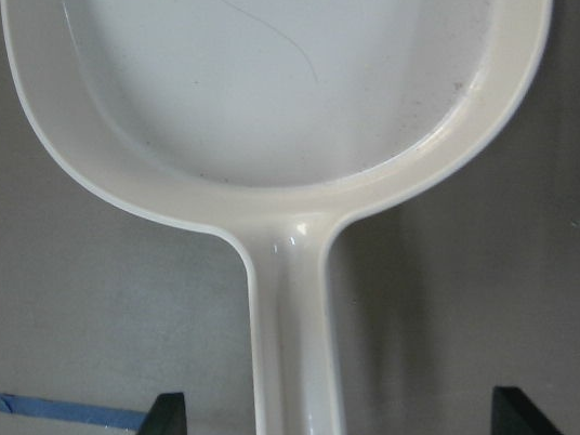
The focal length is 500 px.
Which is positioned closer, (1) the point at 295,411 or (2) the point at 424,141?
(1) the point at 295,411

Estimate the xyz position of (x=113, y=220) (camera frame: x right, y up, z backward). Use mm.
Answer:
(-87, -1, -250)

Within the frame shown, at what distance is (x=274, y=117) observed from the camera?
0.23 meters

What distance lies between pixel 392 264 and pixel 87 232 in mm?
150

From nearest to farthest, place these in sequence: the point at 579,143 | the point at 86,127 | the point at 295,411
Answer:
the point at 295,411, the point at 579,143, the point at 86,127

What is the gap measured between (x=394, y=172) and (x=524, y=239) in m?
0.07

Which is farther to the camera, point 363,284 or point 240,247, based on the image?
point 363,284

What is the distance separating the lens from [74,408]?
0.26 metres

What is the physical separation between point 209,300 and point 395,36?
15.1cm

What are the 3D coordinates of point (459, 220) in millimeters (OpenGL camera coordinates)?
(77, -1, -229)

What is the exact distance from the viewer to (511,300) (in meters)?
0.23

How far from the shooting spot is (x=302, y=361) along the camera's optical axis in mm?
176

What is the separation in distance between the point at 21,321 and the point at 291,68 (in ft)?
0.61

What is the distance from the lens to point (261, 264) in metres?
0.18

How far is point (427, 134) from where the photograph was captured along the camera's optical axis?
0.23m

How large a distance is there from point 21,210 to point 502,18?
0.24 m

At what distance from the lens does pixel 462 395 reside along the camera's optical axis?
23.2cm

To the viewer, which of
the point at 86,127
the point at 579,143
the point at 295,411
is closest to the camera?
the point at 295,411

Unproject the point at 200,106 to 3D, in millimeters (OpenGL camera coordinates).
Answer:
(-42, 53, -240)

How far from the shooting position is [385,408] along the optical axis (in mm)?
237

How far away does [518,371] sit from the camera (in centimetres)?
22.9

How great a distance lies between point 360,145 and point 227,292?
95 mm

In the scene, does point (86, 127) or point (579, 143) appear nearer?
point (579, 143)
